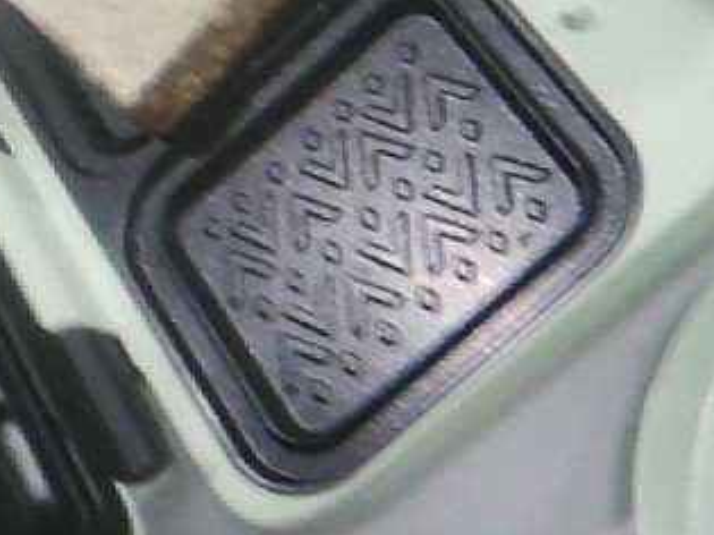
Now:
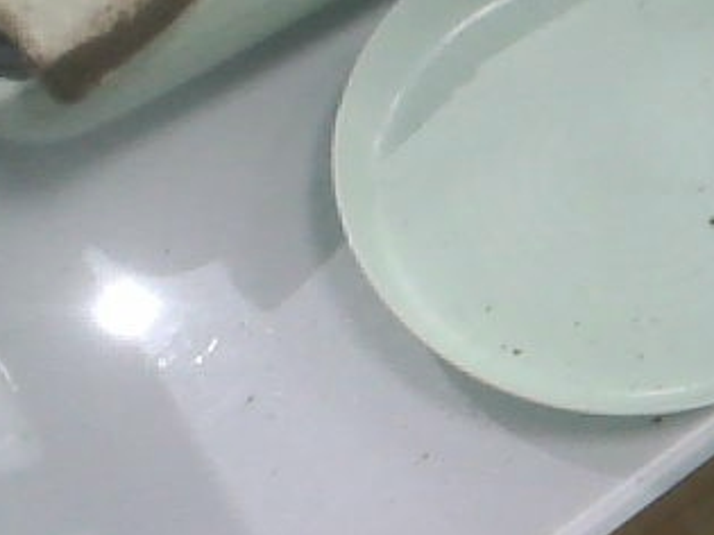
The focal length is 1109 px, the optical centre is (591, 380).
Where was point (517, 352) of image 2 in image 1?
out of view
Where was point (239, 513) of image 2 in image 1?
out of view
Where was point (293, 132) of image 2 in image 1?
[588, 441]
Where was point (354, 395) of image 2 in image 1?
out of view
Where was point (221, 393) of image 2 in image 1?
out of view
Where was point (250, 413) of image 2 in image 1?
out of view
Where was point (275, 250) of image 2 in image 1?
out of view
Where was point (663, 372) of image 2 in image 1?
out of view
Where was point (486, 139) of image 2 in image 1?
out of view
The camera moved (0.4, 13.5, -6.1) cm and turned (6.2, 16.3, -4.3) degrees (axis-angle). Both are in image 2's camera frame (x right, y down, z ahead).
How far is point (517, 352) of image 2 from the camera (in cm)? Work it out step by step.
Same point in image 1: out of view, so can't triangulate
Estimated depth ≈ 34.7 cm
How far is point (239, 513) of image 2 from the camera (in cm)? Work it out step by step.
Same point in image 1: out of view, so can't triangulate
Estimated depth ≈ 33.8 cm
